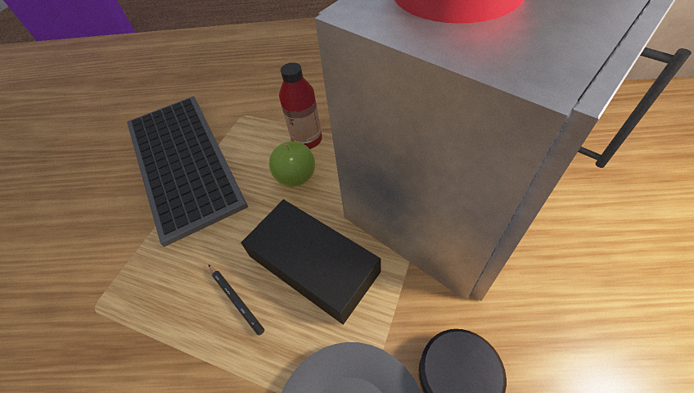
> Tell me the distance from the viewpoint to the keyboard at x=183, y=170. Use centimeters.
58.5 cm.
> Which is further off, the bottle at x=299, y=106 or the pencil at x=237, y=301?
The bottle.
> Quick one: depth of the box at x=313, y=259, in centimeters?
44.3 cm.
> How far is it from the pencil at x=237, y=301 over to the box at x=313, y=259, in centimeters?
11.1 cm.
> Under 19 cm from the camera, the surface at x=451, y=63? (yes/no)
No.
